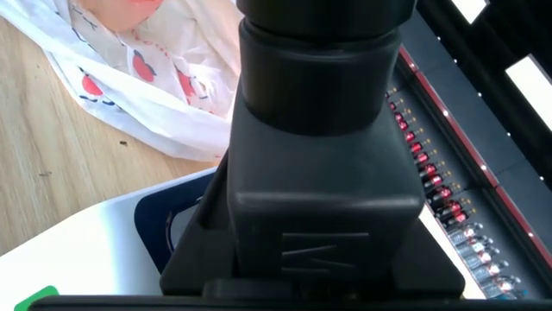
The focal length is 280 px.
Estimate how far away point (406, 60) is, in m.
1.873
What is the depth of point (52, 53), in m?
0.176
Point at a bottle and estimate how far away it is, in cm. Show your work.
Location: (487, 271)
Opposite edges: (474, 277), (507, 262)
Span in the image = sqrt((507 - 474)^2 + (277 - 262)^2) = 36 px
Actual span ≈ 20.1 cm
Depth = focal length * actual span / span in the image = 280 * 20.1 / 36 = 156.3 cm
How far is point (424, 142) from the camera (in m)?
1.795
